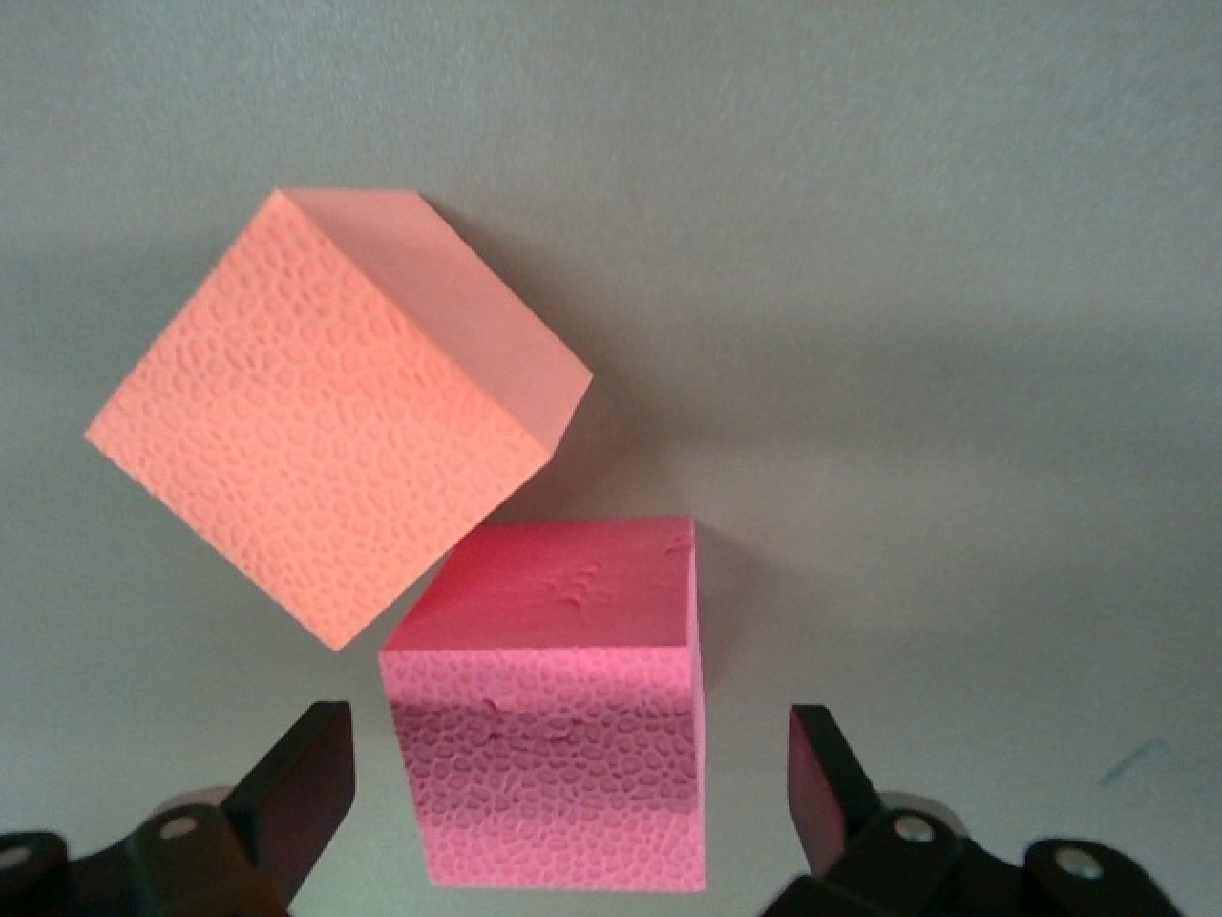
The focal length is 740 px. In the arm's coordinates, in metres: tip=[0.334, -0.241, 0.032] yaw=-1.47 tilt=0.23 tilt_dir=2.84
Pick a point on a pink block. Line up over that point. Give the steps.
Pink block: at (541, 673)
Where the gripper would land: (570, 746)
Error right in the image: about -0.001 m
Error up in the image: about 0.033 m
Image right, in the arm's axes = (cos(yaw), sin(yaw)) = (cos(-1.47), sin(-1.47)) = (0.101, -0.995)
Image up, in the arm's axes = (-sin(yaw), cos(yaw)) = (0.995, 0.101)
Move = error right * image right + error up * image up = -0.001 * (0.101, -0.995) + 0.033 * (0.995, 0.101) = (0.033, 0.004) m
Target = tip + move = (0.334, -0.241) + (0.033, 0.004) = (0.367, -0.237) m
Length of the move = sqrt(0.033^2 + 0.004^2) = 0.033 m
Already lined up (within 0.02 m)? 0.033 >= 0.02, so no
